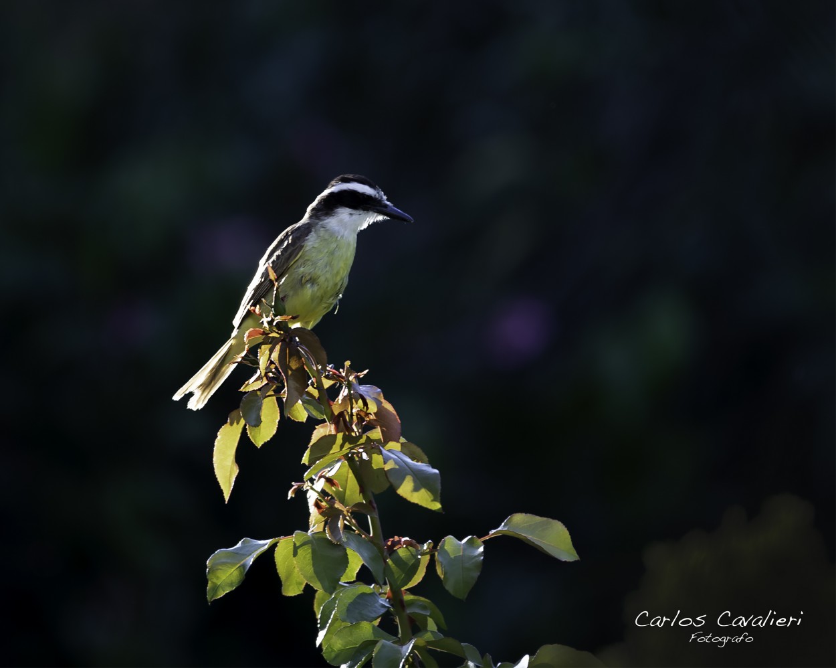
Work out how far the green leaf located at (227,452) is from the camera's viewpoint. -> Roughly 110.2 cm.
